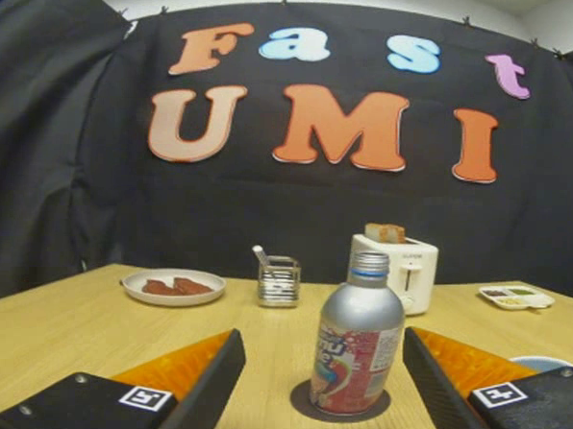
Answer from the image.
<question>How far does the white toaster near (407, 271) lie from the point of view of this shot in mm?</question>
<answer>462 millimeters.</answer>
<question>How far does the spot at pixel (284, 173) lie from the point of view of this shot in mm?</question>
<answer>794 millimeters.</answer>
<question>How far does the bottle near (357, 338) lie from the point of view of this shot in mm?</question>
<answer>211 millimeters.</answer>
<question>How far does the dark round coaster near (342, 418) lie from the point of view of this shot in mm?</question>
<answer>220 millimeters.</answer>
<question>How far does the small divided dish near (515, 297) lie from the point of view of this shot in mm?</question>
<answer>520 millimeters.</answer>
